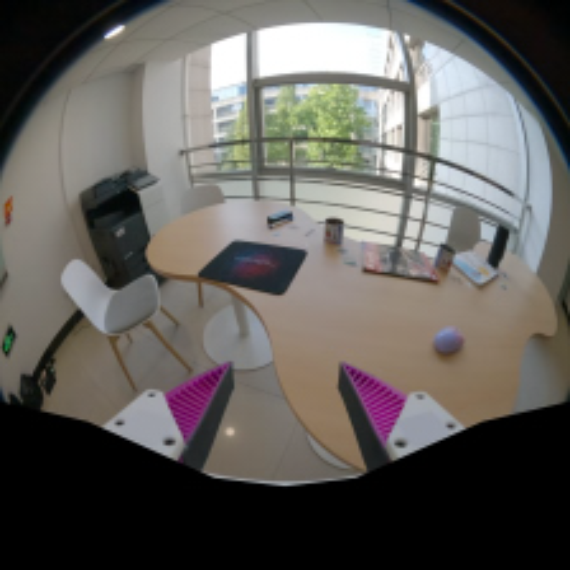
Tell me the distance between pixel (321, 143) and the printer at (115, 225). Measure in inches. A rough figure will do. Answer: 74 in
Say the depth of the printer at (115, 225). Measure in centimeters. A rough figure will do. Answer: 128 cm
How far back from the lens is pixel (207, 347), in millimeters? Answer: 1348 mm
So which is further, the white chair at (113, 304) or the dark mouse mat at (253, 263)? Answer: the white chair
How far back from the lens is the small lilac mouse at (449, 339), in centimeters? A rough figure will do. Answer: 39 cm
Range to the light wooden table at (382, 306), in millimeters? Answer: 543 mm
